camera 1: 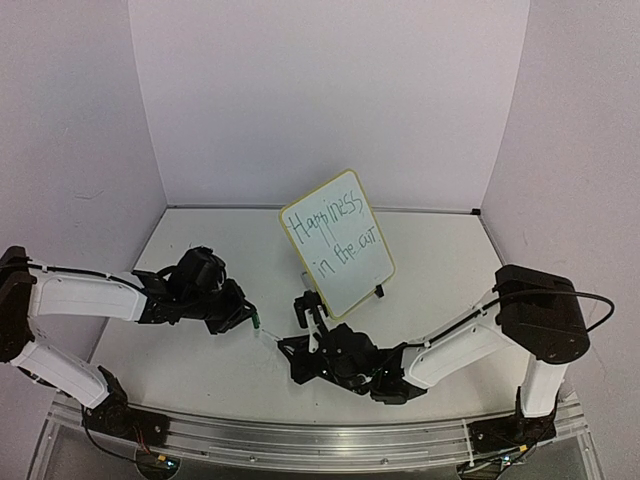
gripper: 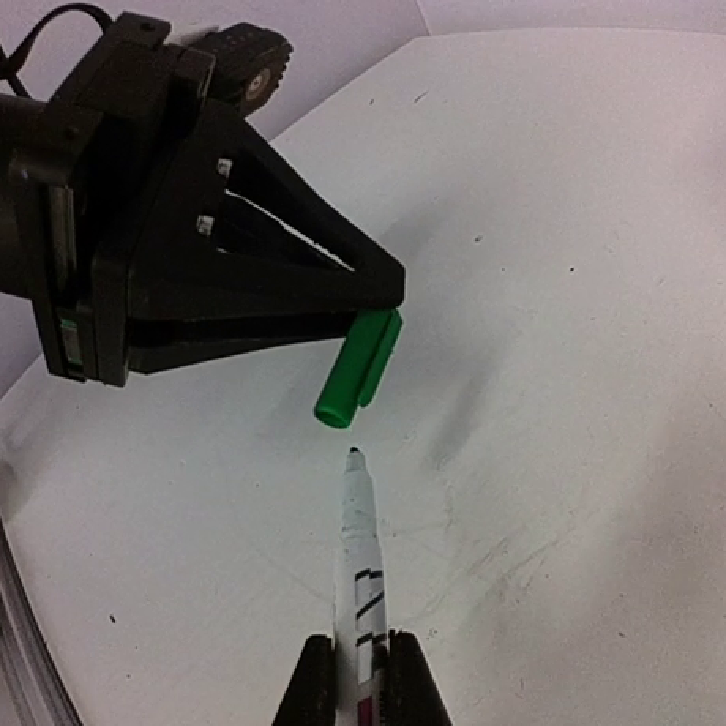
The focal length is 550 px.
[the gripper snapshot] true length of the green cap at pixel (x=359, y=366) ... 3.8 cm
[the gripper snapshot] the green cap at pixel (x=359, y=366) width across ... 1.4 cm
